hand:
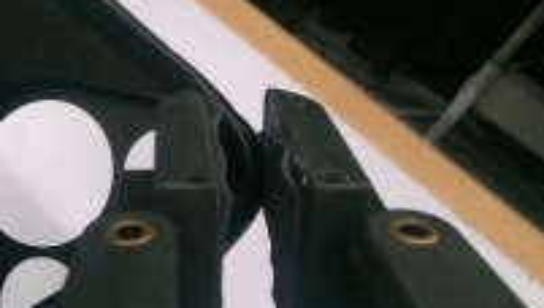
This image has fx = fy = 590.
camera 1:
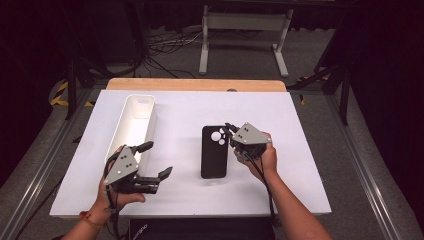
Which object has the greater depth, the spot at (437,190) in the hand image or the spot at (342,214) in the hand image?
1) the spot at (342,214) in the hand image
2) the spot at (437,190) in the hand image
2
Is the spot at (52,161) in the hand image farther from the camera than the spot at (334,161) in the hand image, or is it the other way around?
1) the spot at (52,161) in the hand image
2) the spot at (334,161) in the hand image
1
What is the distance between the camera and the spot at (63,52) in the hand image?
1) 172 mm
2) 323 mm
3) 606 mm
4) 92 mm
4
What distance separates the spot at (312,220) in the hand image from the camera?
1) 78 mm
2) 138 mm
1
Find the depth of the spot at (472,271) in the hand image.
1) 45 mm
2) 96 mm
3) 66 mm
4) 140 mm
3
